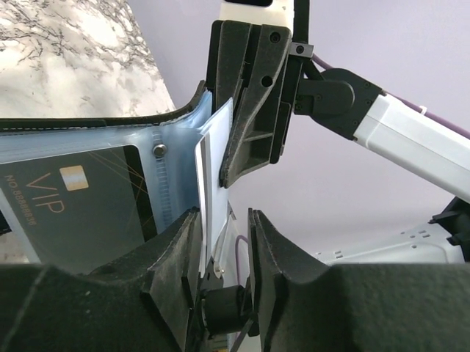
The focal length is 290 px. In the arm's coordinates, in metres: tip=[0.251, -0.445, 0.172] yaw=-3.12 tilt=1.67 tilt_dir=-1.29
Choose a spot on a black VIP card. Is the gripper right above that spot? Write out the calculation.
Black VIP card: pixel (81, 204)
Spot straight below the gripper: (1, 284)
Gap right in the picture: about -0.037 m, after correcting for the viewing angle (in raw pixels, the point is right of the landing spot)
Gap up in the picture: about -0.008 m, after correcting for the viewing angle (in raw pixels, the point is above the landing spot)
Picture right, in the arm's axes = (cos(yaw), sin(yaw)) = (cos(-3.12), sin(-3.12)) = (-1.000, -0.022)
Picture up, in the arm's axes = (-sin(yaw), cos(yaw)) = (0.022, -1.000)
Move = gap right * picture right + gap up * picture up = -0.037 * (-1.000, -0.022) + (-0.008) * (0.022, -1.000) = (0.037, 0.009) m
New position = tip + move = (0.251, -0.445) + (0.037, 0.009) = (0.288, -0.436) m
Length of the move = sqrt(0.037^2 + 0.009^2) = 0.038 m
Lined up (within 0.02 m)? 0.038 >= 0.02, so no
